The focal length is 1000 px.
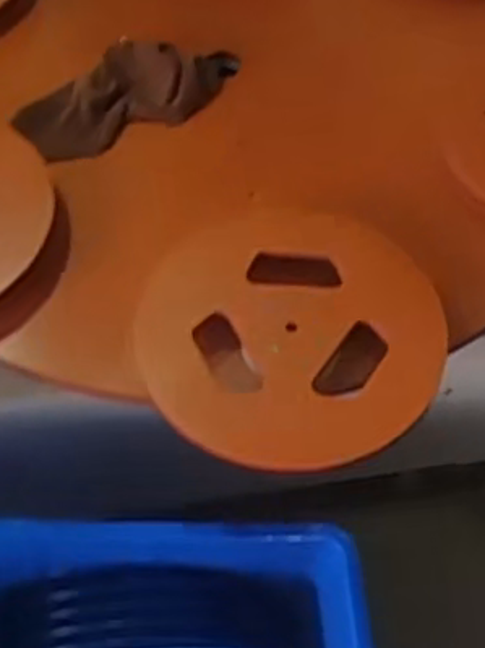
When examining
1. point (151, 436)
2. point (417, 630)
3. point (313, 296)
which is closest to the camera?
point (313, 296)

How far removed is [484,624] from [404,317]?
595 millimetres

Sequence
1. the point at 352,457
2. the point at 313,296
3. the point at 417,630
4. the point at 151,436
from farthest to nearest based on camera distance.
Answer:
the point at 417,630, the point at 151,436, the point at 313,296, the point at 352,457

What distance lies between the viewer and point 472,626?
1.30m

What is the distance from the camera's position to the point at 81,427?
3.400ft

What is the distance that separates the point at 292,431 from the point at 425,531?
551 mm

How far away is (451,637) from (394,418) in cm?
58.3

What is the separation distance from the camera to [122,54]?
1071 millimetres

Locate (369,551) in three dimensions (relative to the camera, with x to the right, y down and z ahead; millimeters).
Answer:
(166, 296, 1298)

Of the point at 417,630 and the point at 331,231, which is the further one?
the point at 417,630

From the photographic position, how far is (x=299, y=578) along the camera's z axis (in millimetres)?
945

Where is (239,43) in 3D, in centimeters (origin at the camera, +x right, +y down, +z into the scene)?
(-0.3, -31.0, 111.4)

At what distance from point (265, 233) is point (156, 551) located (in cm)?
31.0

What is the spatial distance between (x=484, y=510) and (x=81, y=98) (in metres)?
0.73

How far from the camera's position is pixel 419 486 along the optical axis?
4.269ft

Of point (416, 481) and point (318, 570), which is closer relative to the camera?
point (318, 570)

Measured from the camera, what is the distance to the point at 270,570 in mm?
939

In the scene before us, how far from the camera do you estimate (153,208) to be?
1.05m

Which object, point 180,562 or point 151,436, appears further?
point 151,436

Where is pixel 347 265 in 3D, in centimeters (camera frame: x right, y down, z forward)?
(10.0, -5.5, 93.9)

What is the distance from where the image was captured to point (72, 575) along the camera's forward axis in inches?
36.83

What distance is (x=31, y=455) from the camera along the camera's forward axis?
42.76 inches

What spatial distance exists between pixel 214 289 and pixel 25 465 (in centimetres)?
35.2
